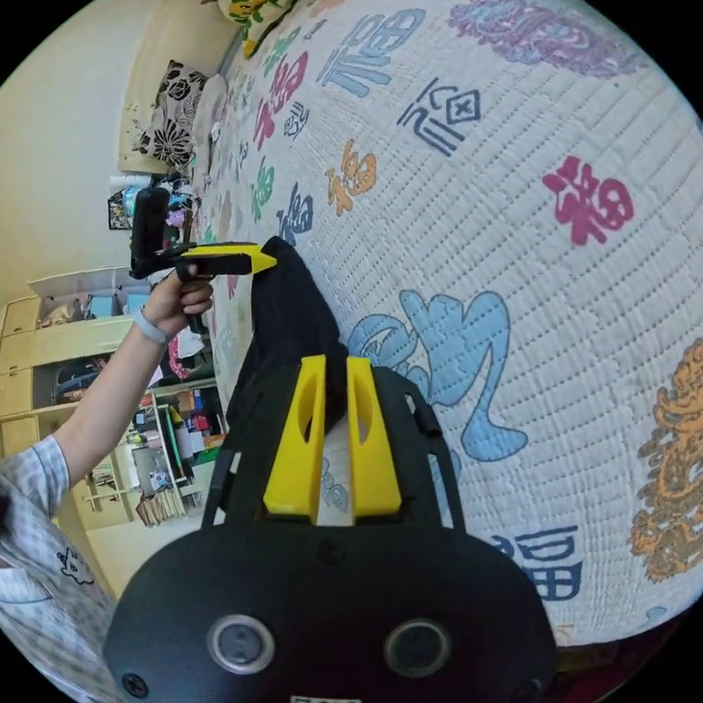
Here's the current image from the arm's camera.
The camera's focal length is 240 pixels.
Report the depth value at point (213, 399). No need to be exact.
166 cm
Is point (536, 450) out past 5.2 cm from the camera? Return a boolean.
True
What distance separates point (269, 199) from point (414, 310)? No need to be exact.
22 cm
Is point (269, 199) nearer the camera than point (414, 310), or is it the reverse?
Point (414, 310)
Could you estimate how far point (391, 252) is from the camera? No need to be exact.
13 cm
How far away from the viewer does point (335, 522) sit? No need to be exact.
21 cm
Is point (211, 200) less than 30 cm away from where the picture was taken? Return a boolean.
False
